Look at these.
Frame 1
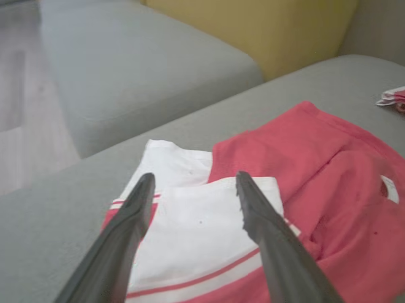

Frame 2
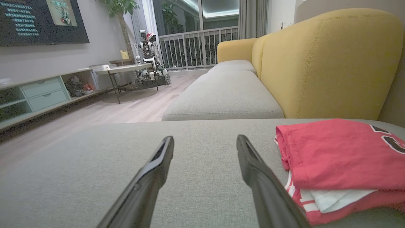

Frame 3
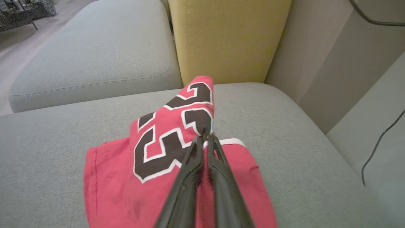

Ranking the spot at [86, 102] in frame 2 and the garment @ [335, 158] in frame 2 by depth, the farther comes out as the spot at [86, 102] in frame 2.
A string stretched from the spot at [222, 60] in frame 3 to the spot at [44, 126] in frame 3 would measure 47.7 centimeters.
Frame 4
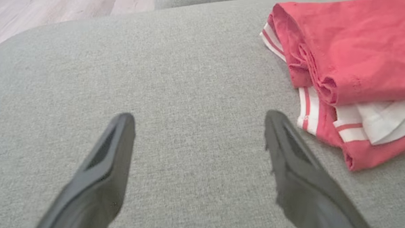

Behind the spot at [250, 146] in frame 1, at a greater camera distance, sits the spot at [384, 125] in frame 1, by 8.8 centimeters.
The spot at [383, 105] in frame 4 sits 23.0 centimeters from the camera.
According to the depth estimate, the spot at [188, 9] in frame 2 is 356.8 centimeters from the camera.
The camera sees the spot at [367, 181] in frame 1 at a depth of 21.1 centimeters.
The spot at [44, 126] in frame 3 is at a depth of 34.6 centimeters.
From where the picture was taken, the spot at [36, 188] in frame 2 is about 29.9 centimeters away.
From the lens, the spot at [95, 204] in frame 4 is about 7.6 centimeters away.
